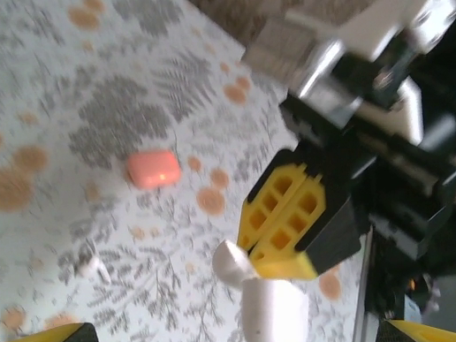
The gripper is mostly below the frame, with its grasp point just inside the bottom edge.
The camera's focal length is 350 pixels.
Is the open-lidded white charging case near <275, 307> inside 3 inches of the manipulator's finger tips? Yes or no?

Yes

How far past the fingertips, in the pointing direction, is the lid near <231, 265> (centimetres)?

6.0 centimetres

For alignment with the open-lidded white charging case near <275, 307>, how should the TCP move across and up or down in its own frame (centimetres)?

Right 1.6 centimetres; down 2.4 centimetres

